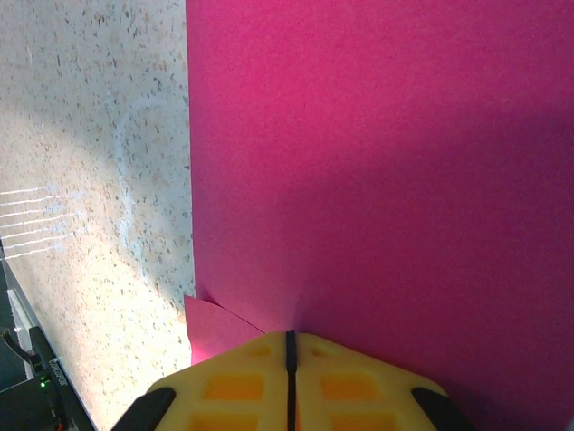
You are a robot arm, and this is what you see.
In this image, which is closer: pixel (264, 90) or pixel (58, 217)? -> pixel (264, 90)
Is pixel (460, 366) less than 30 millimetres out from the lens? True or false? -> false
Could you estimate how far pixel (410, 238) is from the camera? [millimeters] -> 64
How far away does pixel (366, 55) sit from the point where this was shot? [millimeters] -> 63
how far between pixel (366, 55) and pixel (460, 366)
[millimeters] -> 58
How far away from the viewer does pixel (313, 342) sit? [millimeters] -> 82
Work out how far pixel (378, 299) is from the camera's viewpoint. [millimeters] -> 72
